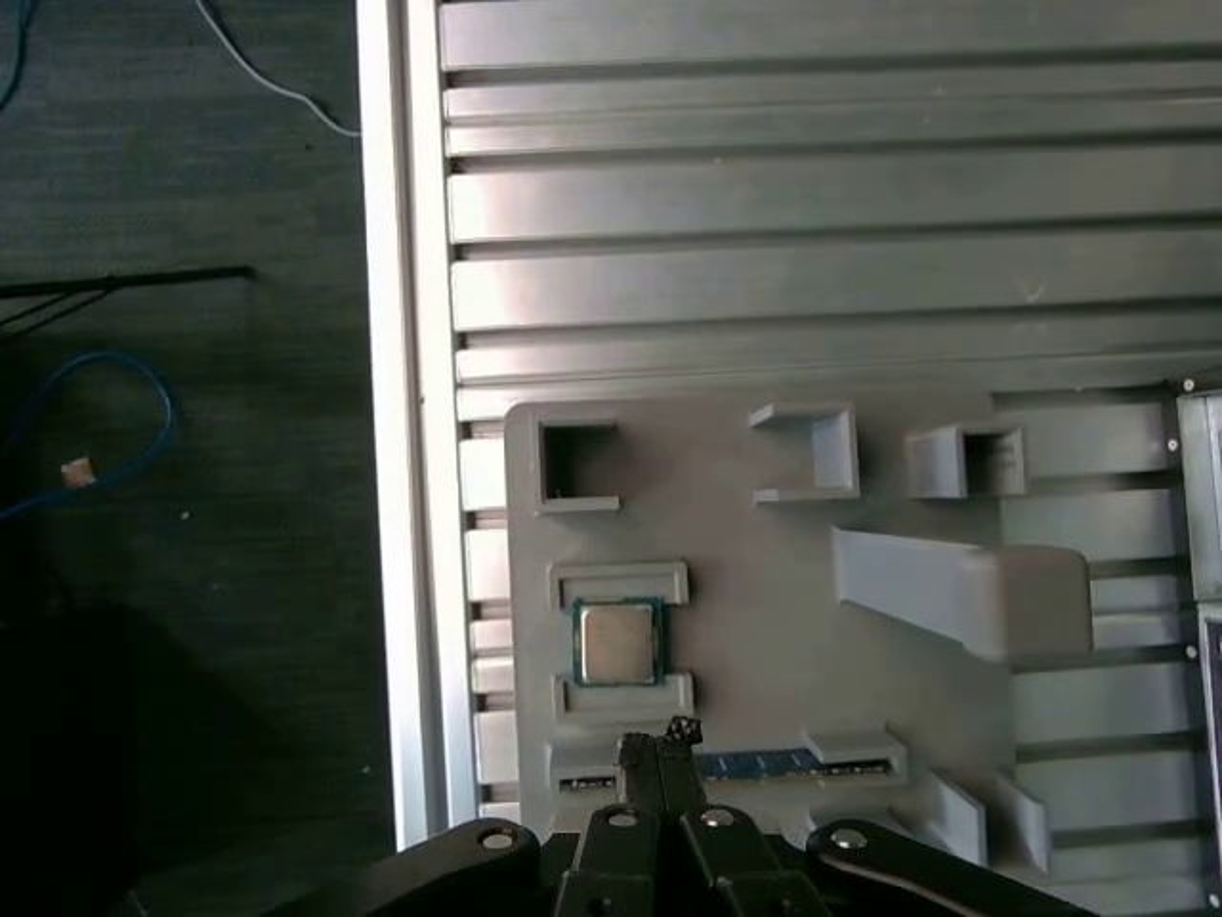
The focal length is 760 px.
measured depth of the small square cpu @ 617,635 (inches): 12
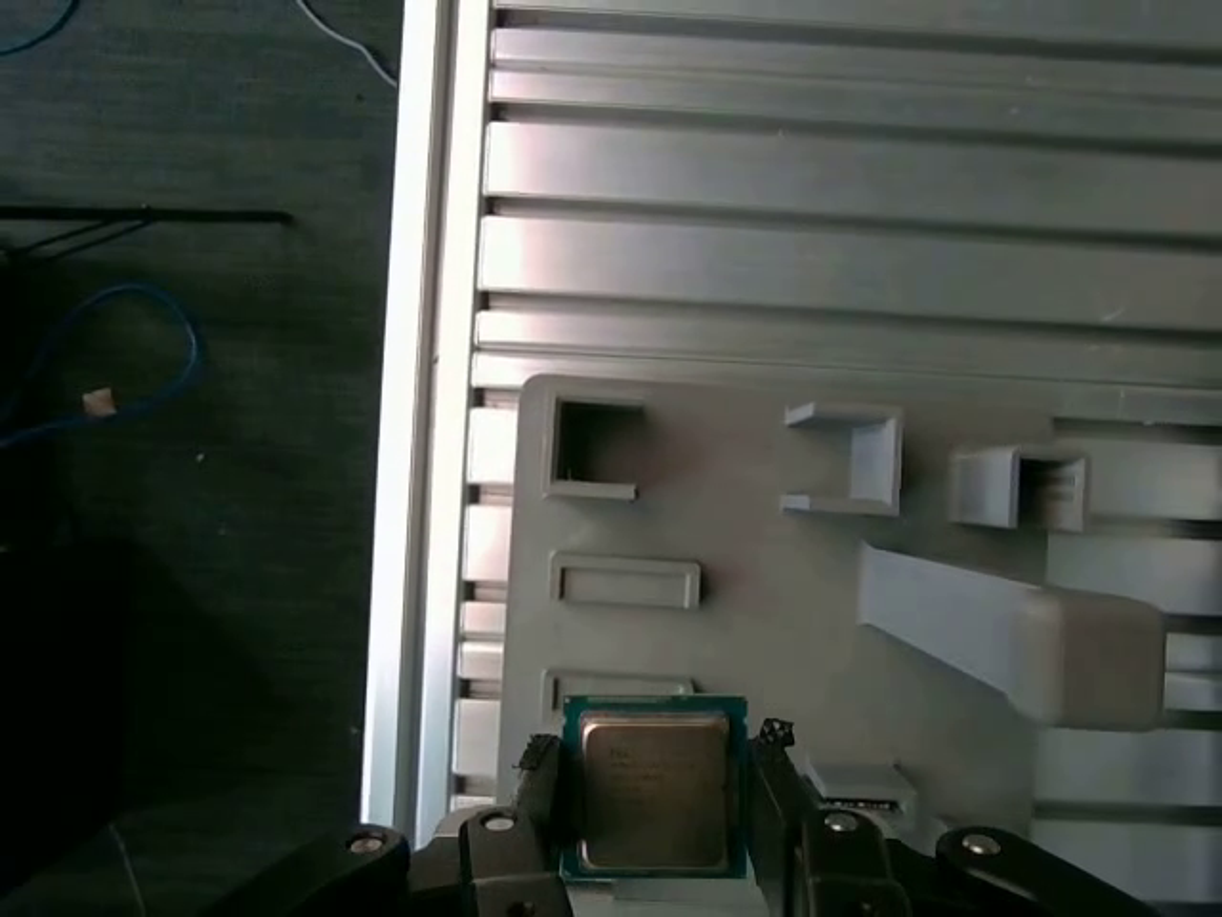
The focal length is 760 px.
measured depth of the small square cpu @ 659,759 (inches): 6
